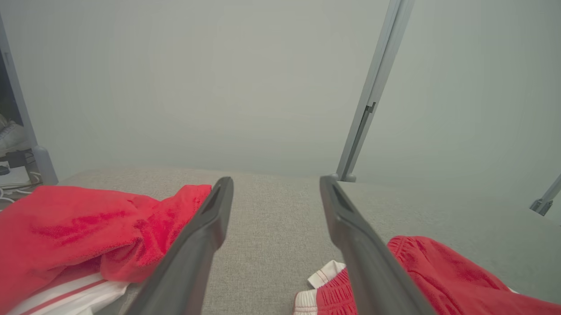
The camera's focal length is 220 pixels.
<question>How far is pixel (x=499, y=71) from where the picture was taken?
A: 68 centimetres
B: 109 centimetres
C: 175 centimetres</question>
<answer>A</answer>
<question>How far from the camera would you say pixel (x=145, y=40) is?
A: 56 centimetres
B: 108 centimetres</question>
<answer>A</answer>
<question>Which of pixel (x=62, y=296) and pixel (x=335, y=261) is at the greater distance from the camera?
A: pixel (x=62, y=296)
B: pixel (x=335, y=261)</question>
<answer>B</answer>
